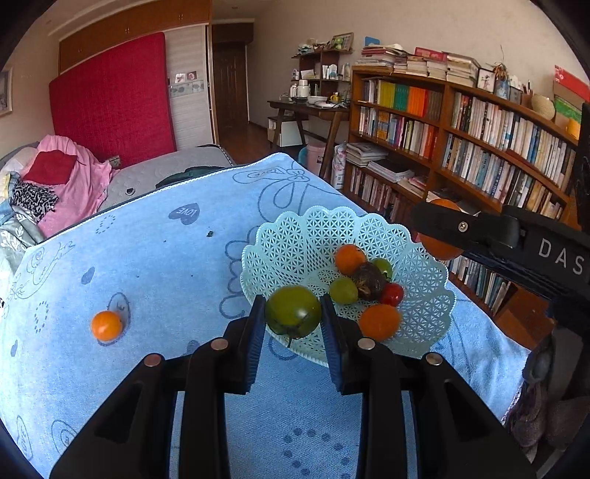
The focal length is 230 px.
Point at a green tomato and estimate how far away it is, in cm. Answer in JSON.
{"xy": [293, 311], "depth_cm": 10.8}
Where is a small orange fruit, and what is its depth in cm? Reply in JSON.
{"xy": [106, 325], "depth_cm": 17.8}
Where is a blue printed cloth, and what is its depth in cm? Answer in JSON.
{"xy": [166, 258], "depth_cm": 29.6}
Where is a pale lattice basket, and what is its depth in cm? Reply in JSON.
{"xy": [295, 240], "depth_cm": 27.9}
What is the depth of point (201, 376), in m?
0.061
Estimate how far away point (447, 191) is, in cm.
114.6
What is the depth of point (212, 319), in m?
0.229
